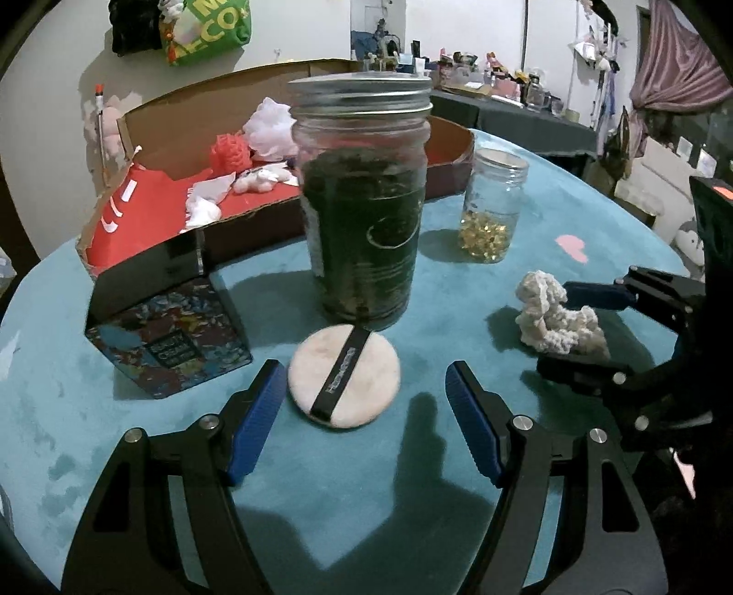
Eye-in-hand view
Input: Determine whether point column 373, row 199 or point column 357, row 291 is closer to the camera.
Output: point column 373, row 199
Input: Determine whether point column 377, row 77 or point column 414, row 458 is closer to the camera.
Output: point column 377, row 77
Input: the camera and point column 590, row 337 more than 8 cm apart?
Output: yes
